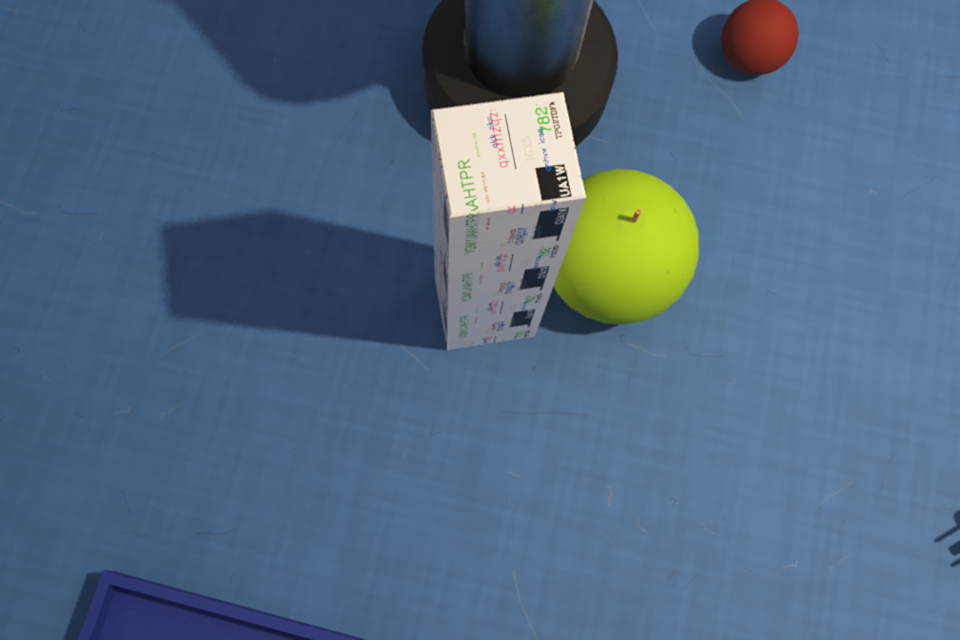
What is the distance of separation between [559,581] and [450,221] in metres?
0.212

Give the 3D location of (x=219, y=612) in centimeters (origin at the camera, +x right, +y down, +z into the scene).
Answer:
(-11.6, 13.0, 41.6)

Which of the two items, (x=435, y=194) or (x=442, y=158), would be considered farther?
(x=435, y=194)

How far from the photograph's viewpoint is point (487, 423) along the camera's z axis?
0.458m

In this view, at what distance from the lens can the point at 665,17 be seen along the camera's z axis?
1.722 ft

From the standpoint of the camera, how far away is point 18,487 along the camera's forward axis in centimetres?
44.1

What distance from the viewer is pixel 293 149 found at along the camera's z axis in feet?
1.621

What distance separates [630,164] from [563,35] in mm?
100

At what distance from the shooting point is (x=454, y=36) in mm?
476

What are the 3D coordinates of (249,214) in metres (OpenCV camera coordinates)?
(-0.119, -0.054, 0.483)

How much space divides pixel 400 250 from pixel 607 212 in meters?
0.117

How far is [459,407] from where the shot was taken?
0.460m

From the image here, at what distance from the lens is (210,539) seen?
0.438 m

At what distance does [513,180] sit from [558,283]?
141 millimetres

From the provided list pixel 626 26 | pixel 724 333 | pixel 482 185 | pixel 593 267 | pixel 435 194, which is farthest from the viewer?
pixel 626 26

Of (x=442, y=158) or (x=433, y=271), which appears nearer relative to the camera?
(x=442, y=158)

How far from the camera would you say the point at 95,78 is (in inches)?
19.72

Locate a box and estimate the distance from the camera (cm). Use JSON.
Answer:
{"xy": [501, 214], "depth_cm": 30.4}
